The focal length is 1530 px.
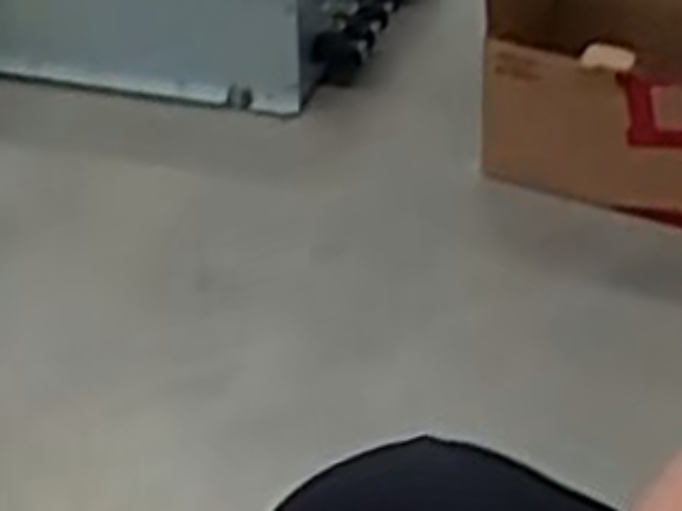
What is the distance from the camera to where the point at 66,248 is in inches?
61.66

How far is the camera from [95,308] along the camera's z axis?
1.48 m

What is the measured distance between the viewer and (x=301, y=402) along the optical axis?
140.5 centimetres

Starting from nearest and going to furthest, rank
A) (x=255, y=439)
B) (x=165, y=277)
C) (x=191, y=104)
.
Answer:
(x=255, y=439), (x=165, y=277), (x=191, y=104)

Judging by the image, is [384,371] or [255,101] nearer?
[384,371]

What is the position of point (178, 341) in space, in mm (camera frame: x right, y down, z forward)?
(-154, 82, 1452)

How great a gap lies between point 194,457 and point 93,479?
94 mm

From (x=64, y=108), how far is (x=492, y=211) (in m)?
0.55

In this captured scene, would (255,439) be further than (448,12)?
No

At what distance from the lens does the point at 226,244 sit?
1.57 metres

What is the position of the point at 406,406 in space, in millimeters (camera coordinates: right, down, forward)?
(60, 139, 1423)

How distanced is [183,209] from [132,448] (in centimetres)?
35.8

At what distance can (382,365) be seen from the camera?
1.44 m

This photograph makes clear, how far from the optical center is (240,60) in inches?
70.59

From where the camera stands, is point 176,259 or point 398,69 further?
point 398,69

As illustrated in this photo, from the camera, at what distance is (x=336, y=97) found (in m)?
1.80

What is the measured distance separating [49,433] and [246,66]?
0.61 metres

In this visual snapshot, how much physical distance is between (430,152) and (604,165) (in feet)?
0.68

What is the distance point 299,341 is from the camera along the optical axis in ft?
4.78

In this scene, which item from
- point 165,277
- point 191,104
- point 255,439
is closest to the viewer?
point 255,439

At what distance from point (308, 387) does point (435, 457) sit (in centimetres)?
84.2

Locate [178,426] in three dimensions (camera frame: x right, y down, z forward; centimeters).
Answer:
(-14.4, 15.3, 136.0)

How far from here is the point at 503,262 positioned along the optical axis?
1529 mm
